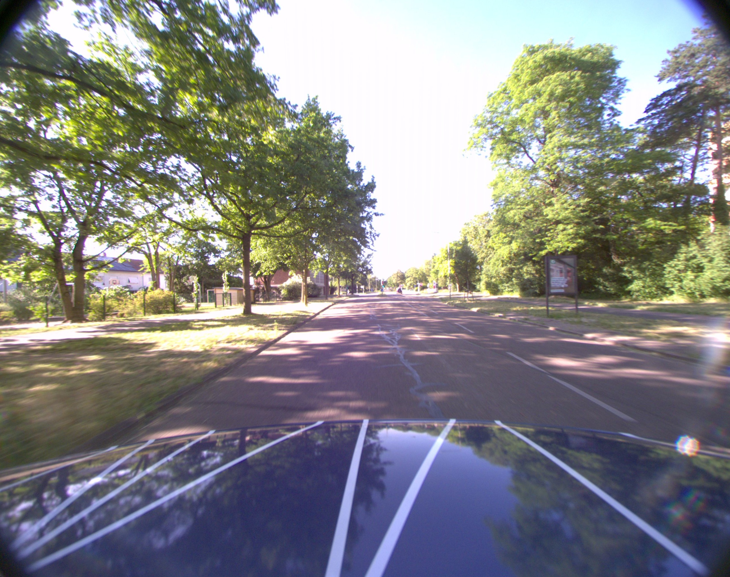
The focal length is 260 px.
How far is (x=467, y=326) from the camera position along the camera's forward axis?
1094cm

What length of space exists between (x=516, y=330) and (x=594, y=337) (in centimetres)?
233

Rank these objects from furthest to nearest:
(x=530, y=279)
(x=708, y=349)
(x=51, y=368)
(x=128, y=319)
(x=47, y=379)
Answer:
(x=530, y=279), (x=128, y=319), (x=708, y=349), (x=51, y=368), (x=47, y=379)

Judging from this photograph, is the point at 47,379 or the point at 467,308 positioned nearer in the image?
the point at 47,379

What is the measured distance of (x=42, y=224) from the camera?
47.9 feet

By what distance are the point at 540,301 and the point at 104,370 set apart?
87.4 feet

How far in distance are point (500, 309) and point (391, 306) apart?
326 inches

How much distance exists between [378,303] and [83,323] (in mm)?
21708

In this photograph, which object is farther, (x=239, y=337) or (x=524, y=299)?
(x=524, y=299)

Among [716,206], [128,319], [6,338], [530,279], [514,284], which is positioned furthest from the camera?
[514,284]

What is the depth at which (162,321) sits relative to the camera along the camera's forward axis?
15207 mm

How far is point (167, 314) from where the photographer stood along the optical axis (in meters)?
19.1

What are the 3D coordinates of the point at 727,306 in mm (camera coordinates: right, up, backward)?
(19267, -783, -13681)

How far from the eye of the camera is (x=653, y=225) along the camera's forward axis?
17583 millimetres

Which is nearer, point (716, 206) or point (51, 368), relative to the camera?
point (51, 368)

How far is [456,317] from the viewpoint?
14438 mm

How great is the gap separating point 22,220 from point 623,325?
31.0 metres

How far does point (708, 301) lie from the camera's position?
15.7 metres

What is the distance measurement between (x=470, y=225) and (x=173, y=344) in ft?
208

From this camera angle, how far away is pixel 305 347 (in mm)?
7707

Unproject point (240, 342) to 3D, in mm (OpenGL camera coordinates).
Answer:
(-4050, -1657, -8280)

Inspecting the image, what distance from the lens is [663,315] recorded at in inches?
466

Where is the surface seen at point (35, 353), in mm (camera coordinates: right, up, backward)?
(-9371, -1765, -7269)
